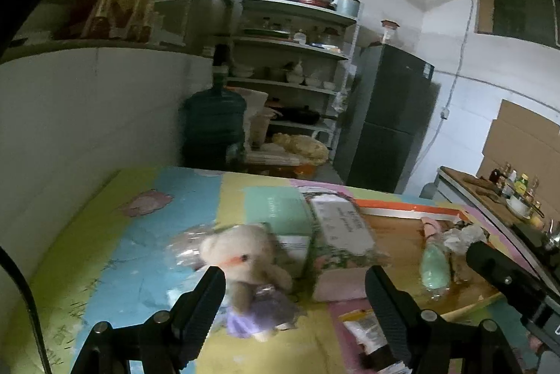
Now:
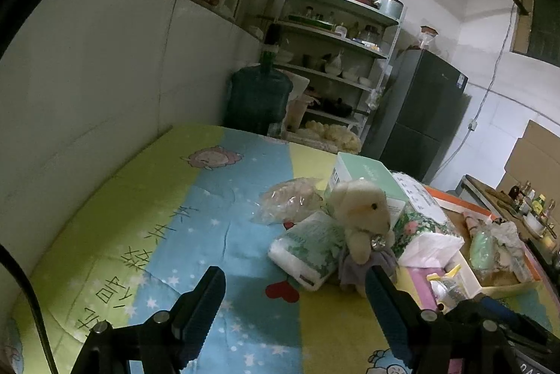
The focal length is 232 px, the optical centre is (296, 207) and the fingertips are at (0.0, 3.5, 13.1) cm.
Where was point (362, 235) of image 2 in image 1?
[239, 287]
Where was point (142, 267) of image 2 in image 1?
[80, 316]
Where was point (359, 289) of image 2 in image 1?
[253, 336]
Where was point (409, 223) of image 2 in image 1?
[317, 259]
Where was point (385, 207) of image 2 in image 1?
[273, 251]
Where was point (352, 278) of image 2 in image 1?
[238, 328]
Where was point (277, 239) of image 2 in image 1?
[172, 290]
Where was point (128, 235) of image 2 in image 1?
[71, 290]
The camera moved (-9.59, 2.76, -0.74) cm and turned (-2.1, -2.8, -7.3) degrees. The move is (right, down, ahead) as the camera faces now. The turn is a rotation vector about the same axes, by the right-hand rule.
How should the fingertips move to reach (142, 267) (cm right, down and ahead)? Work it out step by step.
Same point in image 1: (80, 316)
Lens distortion: too large to triangulate
Depth ≈ 15.6 cm
Right of the camera ≈ -12.8 cm
Down from the camera ≈ 5.0 cm
From the fingertips = (right, down, depth) - fingertips = (-12.8, 5.0, 15.6) - (0.0, 3.5, 13.1) = (-12.8, 1.5, 2.5) cm
Would closing now pinch that exact spot? no
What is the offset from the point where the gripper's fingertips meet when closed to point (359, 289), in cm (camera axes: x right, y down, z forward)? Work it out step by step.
Same point in image 1: (253, 336)
Lens distortion: too large to triangulate
Depth ≈ 18.8 cm
Right of the camera ≈ 5.5 cm
Down from the camera ≈ 7.1 cm
From the fingertips = (right, down, depth) - fingertips = (5.5, 7.1, 18.8) - (0.0, 3.5, 13.1) = (5.5, 3.6, 5.7) cm
Would closing now pinch that exact spot? no
